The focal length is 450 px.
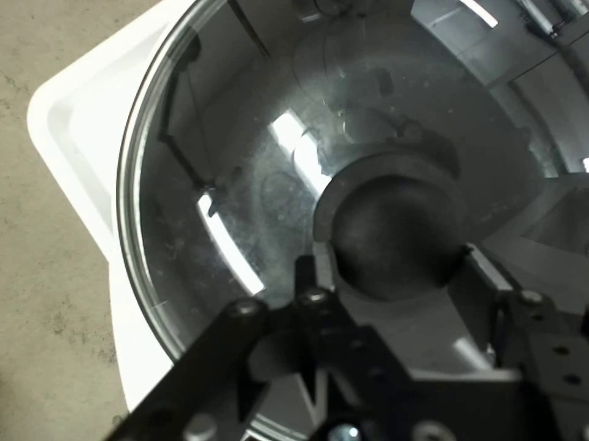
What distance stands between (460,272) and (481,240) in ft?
0.211

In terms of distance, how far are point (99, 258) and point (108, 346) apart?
235 mm

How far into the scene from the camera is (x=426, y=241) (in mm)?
163

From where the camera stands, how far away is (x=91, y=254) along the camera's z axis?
1.147 metres

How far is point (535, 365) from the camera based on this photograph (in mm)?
91

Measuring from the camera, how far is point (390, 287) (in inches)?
6.44

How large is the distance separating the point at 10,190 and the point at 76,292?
0.298 m

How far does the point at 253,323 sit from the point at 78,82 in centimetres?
28.8

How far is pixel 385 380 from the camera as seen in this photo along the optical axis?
3.42 inches

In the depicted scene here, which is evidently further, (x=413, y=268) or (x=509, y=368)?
(x=413, y=268)

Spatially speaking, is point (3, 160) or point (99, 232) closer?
point (99, 232)

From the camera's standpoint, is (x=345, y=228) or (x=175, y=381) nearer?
(x=175, y=381)

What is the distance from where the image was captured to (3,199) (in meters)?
1.145

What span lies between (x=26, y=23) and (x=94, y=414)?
0.995 metres

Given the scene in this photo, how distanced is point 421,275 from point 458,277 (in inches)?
0.51

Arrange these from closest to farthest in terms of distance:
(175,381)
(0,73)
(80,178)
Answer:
(175,381)
(80,178)
(0,73)

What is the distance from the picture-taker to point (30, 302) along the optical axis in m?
1.185

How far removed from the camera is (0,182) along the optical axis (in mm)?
1138

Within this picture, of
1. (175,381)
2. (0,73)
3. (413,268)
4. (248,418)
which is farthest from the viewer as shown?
(0,73)

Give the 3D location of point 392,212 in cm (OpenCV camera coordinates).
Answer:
(3.6, -0.3, 16.6)

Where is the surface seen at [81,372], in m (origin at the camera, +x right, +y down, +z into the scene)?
(-0.560, 0.400, 1.205)

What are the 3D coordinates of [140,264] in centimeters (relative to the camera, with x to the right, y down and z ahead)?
(-7.3, 2.1, 21.7)

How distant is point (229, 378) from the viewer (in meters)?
0.095
